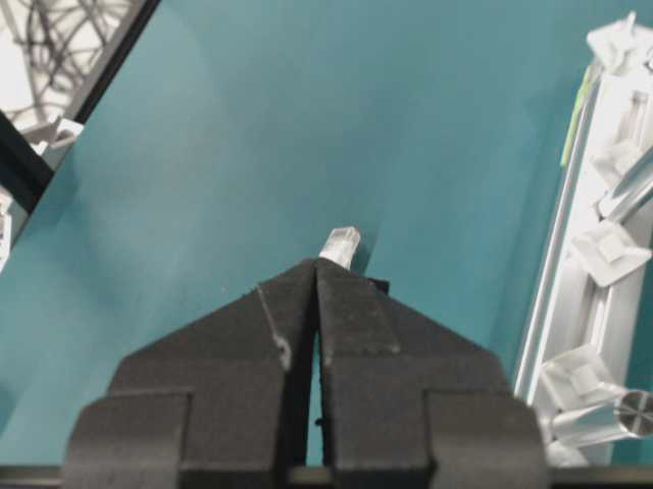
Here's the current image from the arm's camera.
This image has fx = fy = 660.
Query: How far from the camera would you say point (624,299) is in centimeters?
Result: 23.9
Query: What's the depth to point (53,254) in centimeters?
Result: 27.4
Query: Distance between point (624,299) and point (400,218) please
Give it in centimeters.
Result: 9.1
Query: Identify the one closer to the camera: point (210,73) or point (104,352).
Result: point (104,352)
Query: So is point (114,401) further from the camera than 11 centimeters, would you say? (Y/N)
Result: N
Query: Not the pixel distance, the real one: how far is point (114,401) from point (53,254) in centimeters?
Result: 21.9
